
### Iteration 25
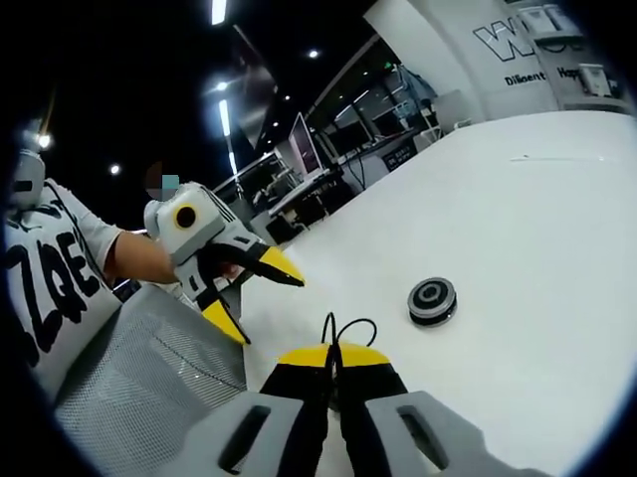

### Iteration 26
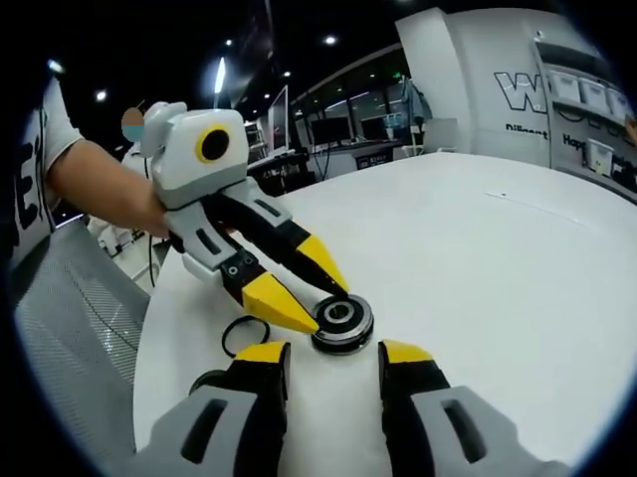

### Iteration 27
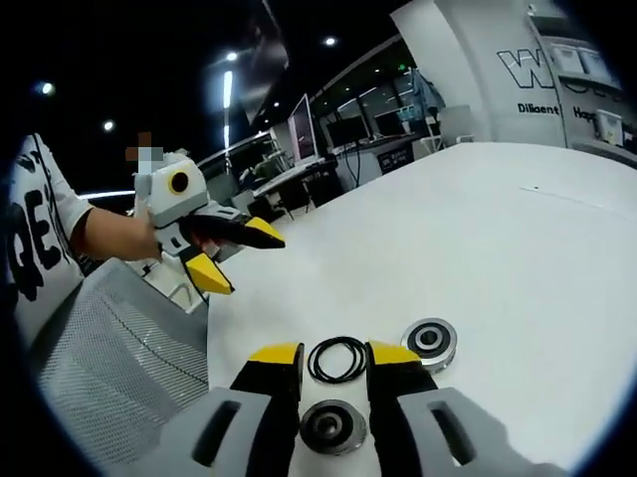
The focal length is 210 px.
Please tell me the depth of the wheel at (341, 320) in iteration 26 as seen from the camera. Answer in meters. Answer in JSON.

{"result_m": 0.13}

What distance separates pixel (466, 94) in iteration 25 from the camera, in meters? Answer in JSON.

{"result_m": 1.45}

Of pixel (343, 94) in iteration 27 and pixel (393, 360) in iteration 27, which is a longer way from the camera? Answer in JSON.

{"result": "pixel (343, 94) in iteration 27"}

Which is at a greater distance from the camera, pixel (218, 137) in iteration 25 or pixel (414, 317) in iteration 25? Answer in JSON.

{"result": "pixel (218, 137) in iteration 25"}

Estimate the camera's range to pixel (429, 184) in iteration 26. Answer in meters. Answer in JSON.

{"result_m": 0.41}

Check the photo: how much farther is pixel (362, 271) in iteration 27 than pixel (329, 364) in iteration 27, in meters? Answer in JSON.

{"result_m": 0.10}

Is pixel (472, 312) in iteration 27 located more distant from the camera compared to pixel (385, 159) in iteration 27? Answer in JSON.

{"result": false}

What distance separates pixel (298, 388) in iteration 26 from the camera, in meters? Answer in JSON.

{"result_m": 0.11}

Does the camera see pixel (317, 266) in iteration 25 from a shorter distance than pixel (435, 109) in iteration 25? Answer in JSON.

{"result": true}

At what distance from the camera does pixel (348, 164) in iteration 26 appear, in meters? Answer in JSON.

{"result_m": 1.96}

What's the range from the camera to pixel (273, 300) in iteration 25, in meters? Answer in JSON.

{"result_m": 0.36}

